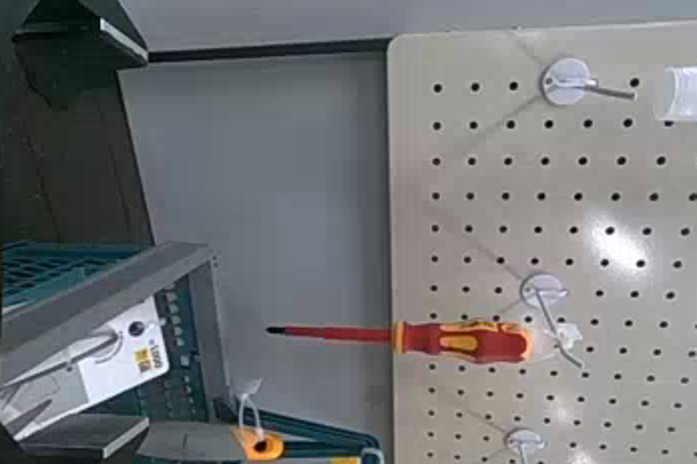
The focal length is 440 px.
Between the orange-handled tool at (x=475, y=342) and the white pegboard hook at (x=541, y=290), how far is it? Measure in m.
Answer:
0.110 metres
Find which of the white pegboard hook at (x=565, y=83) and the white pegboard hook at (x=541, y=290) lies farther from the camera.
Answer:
the white pegboard hook at (x=541, y=290)
